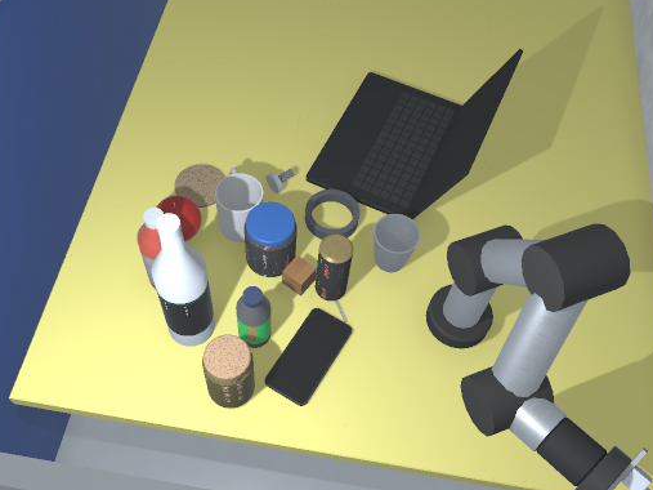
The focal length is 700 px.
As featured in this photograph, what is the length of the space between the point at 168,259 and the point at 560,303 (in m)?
0.497

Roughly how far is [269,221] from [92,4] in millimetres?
806

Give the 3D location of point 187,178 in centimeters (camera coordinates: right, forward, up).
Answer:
(-25.7, 129.2, 12.2)

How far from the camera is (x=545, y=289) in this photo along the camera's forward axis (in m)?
0.804

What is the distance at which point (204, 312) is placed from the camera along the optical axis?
3.452 feet

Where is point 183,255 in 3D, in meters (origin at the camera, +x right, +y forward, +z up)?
(-0.192, 0.938, -0.015)

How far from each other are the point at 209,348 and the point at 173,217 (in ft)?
0.686

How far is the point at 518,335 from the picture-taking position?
85.0 cm

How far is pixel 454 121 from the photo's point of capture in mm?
1396

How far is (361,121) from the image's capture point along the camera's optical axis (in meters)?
1.381

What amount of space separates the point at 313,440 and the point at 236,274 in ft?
1.028

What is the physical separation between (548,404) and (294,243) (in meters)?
0.470

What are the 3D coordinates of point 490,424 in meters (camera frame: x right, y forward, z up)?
(0.203, 0.878, -0.224)

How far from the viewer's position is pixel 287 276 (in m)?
1.162

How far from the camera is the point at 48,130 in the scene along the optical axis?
1453 mm

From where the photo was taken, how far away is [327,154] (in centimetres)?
133.3

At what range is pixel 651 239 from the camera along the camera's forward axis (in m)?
1.291

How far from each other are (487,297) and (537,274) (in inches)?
9.47
